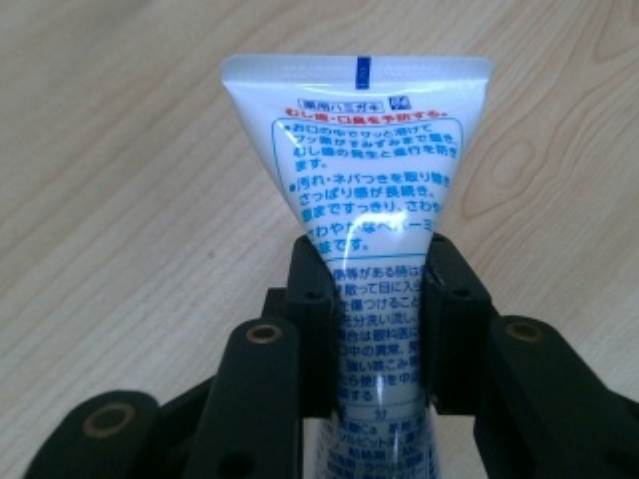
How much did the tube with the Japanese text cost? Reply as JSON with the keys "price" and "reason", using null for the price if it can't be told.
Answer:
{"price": null, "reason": "The photo does not show what the tube cost."}
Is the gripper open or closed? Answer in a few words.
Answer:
Closed around an object
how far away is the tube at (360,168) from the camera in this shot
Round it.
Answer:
About 4 inches
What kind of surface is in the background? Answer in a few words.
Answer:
A light wood-grain surface
